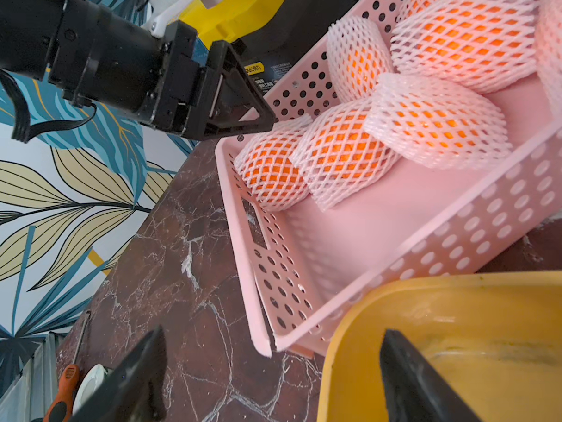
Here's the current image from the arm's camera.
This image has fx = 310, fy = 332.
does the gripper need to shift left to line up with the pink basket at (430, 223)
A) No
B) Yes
A
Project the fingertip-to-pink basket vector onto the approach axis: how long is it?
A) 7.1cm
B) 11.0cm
A
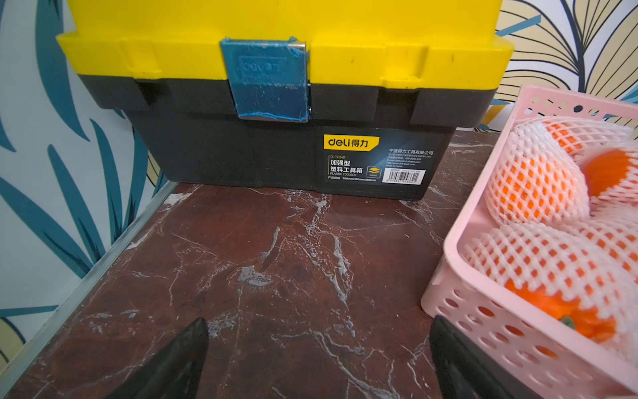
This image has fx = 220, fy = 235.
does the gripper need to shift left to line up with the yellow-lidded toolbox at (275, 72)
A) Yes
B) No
A
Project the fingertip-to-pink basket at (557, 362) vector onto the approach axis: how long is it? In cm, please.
0.7cm
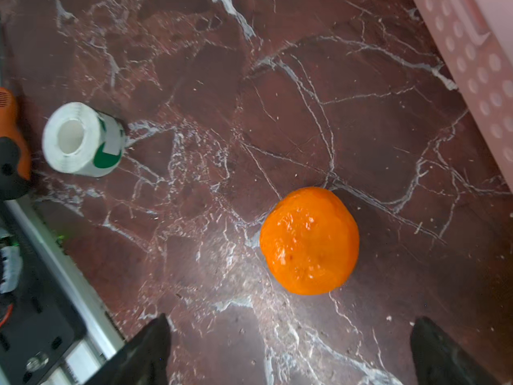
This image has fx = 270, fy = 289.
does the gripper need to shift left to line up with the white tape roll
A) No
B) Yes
B
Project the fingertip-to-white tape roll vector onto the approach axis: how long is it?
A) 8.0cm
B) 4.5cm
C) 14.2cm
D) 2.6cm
C
